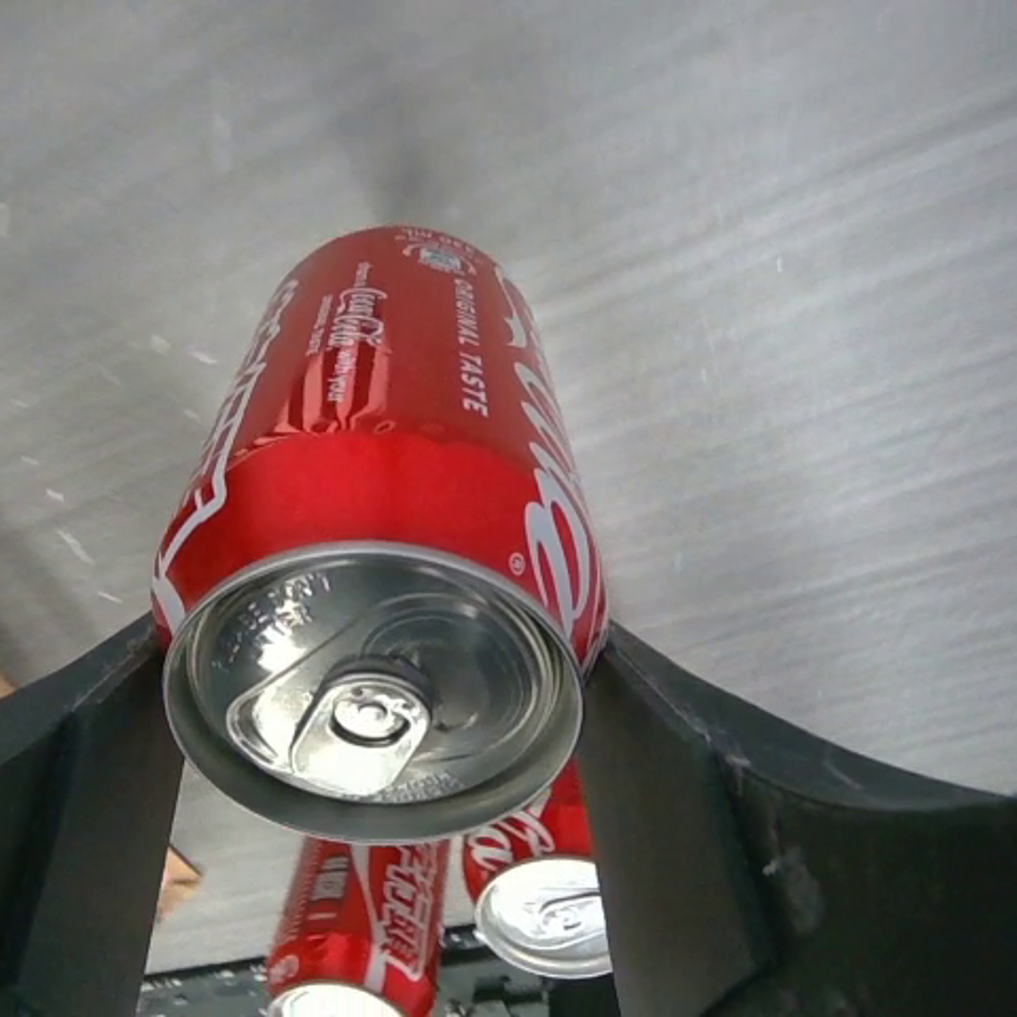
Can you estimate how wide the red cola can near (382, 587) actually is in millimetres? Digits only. 61
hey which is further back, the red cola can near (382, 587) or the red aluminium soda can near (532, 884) red aluminium soda can
